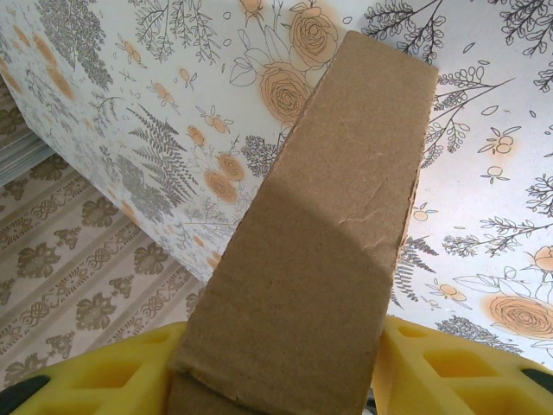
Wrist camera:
the camera and pixel (113, 358) more than 7 inches apart?
(1) Yes
(2) No
2
What is the distance between the camera and pixel (117, 22)?
(1) 9.6 inches
(2) 5.5 inches
(3) 1.9 inches
(4) 3.2 inches
1
how far away is pixel (327, 210) from the camera in this shot
(1) 5.7 inches
(2) 3.5 inches
(3) 9.1 inches
2
Give the depth of pixel (202, 385) relative to the camera.
(1) 1.8 inches
(2) 2.6 inches
2
In terms of distance from the camera, does pixel (187, 362) exceed pixel (216, 129)?
(1) No
(2) Yes
1
Say whether pixel (465, 354) is located less than 1 inch from the camera that shot this.
(1) Yes
(2) No
2
